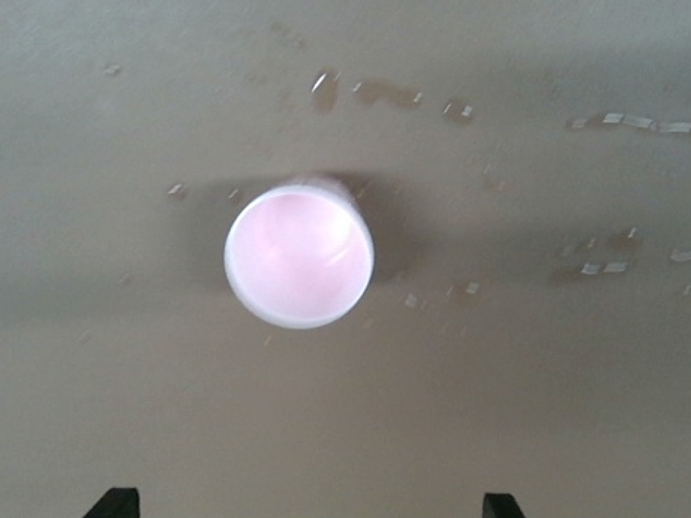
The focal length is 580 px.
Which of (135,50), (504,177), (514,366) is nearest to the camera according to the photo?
(135,50)

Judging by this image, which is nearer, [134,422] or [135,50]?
[135,50]

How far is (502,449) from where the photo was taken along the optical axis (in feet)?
1.485

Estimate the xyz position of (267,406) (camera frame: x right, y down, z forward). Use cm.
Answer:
(-6.0, 11.4, 43.9)

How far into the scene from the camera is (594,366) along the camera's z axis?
0.426 metres

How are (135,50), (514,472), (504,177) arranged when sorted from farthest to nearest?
(514,472)
(504,177)
(135,50)

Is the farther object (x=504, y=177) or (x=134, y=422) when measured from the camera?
(x=134, y=422)

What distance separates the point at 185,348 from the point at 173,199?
0.362 feet

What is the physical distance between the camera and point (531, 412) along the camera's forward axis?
1.445ft

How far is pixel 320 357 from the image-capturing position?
16.70 inches

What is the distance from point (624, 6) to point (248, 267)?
26.2 centimetres

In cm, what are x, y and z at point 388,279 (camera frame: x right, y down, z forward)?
(3.0, 1.5, 40.3)

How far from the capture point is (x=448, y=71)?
0.355 meters

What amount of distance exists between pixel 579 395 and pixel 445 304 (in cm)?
13.2

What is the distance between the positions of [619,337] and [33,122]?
421 millimetres

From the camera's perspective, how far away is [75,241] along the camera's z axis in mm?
393

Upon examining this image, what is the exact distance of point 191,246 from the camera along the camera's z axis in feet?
1.293

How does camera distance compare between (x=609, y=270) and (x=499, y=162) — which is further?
(x=609, y=270)

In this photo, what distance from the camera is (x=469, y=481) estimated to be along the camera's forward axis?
46.4 cm

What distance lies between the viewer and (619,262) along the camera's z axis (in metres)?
0.397

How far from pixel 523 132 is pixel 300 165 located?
14.1 centimetres

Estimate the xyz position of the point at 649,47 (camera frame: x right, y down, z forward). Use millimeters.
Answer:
(180, -125, 350)

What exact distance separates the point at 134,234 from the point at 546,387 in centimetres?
31.7
